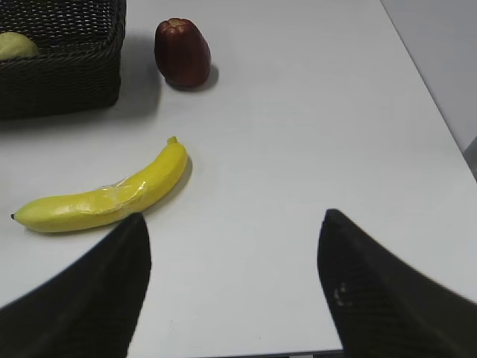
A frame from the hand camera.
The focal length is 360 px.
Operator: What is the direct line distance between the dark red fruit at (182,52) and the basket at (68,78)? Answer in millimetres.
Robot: Roughly 142 mm.
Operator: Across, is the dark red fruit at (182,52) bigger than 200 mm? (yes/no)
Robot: no
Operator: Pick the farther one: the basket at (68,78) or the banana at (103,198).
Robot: I'd go with the basket.
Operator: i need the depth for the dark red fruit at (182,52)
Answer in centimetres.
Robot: Close to 48.1 cm.
